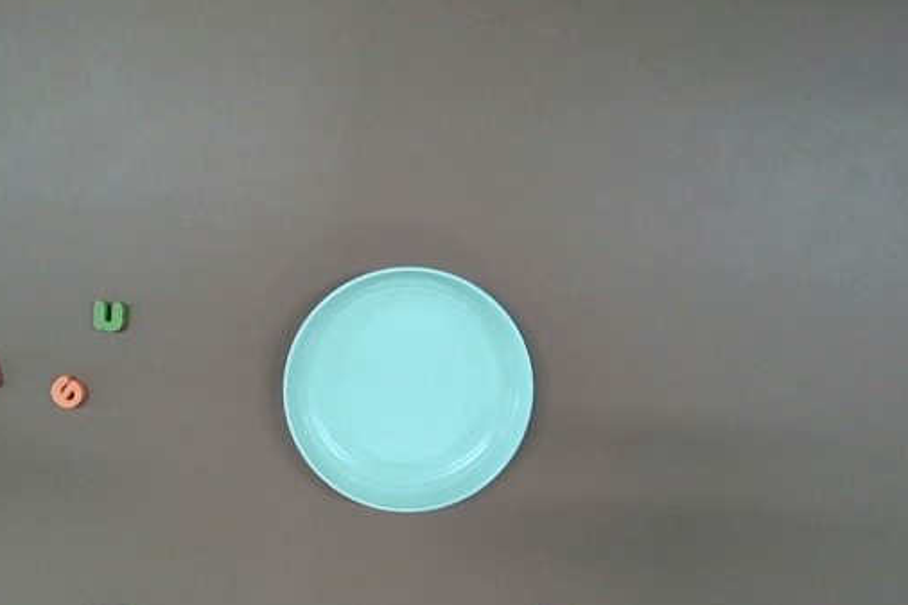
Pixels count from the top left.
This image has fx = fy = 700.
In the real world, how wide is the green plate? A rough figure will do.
About 20 cm, judging by the image.
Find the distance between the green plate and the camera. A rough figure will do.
The depth is 57 cm.
